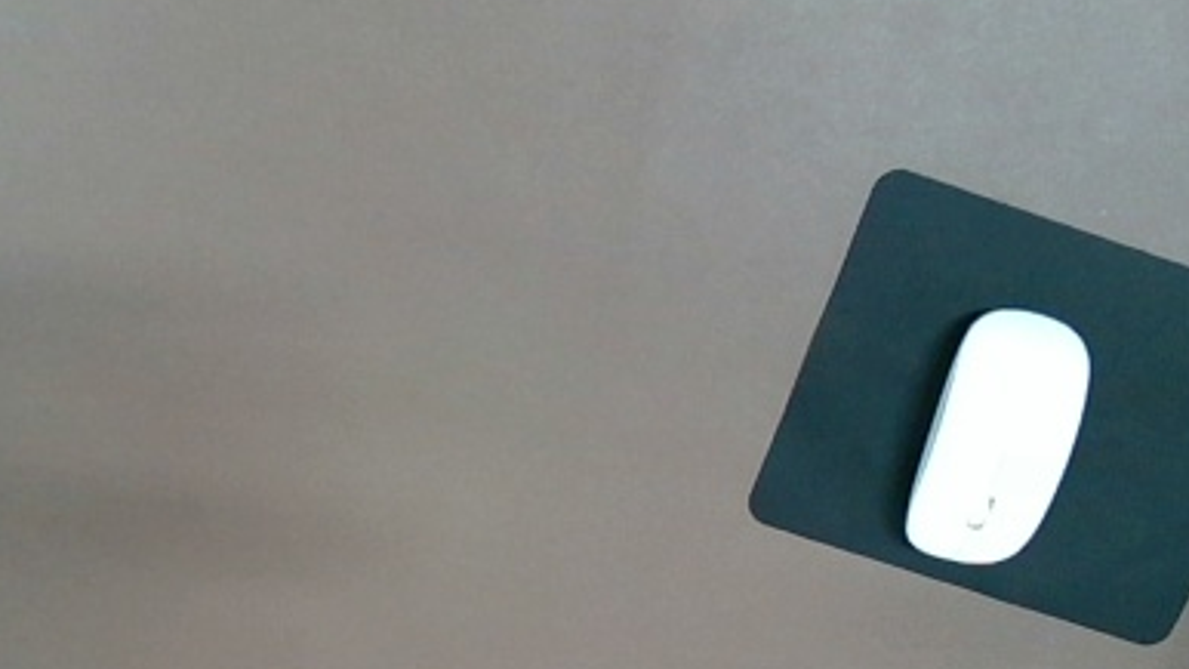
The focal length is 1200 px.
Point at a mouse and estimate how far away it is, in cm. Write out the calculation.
Position in the image: (996, 433)
Edge pixels: (959, 563), (1042, 314)
Size in pixels = sqrt((1042 - 959)**2 + (563 - 314)**2) = 262 px
Actual size ~ 11.1 cm
Depth = focal length * actual size / size in pixels = 1200 * 11.1 / 262 = 50.8 cm
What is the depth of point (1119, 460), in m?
0.526
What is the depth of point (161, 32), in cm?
49.2
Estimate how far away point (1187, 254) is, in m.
0.502
